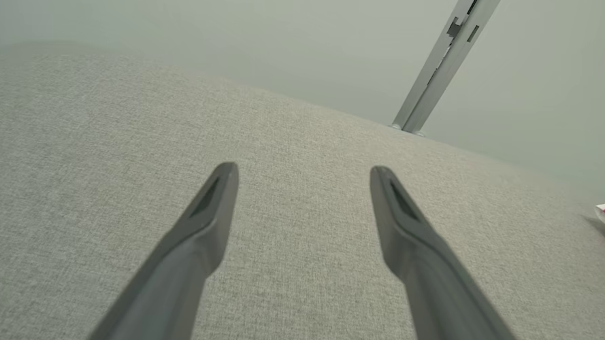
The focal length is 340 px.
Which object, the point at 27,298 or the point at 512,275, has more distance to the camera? the point at 512,275
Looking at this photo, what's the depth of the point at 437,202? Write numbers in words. thirty-one centimetres
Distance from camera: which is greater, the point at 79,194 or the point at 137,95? the point at 137,95
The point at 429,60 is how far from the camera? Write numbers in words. sixty-seven centimetres
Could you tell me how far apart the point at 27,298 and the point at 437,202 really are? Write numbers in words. thirty centimetres
